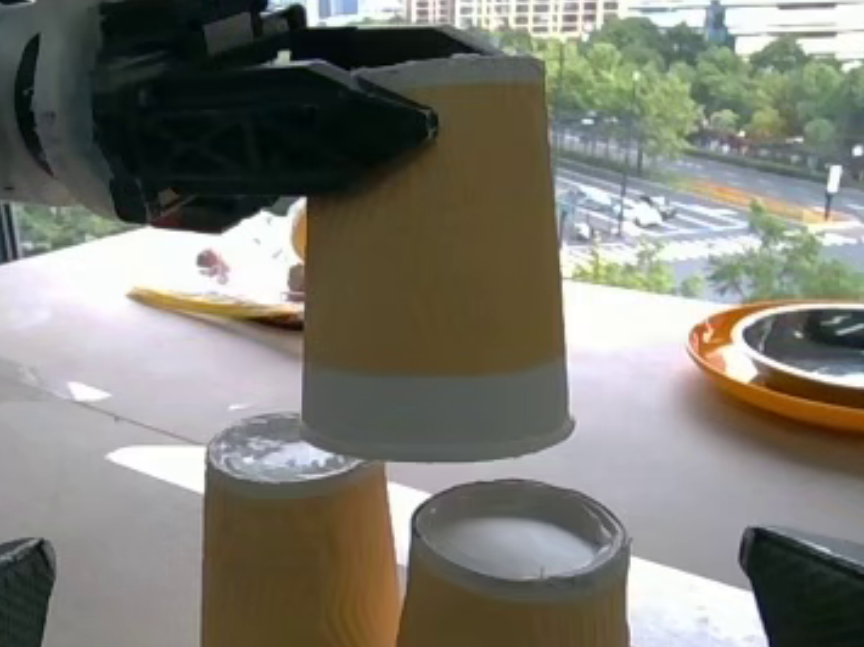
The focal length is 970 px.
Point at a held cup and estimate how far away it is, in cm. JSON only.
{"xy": [429, 242], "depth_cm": 22.0}
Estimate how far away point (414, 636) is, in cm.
25.2
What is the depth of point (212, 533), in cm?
29.2
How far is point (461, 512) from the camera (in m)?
0.253
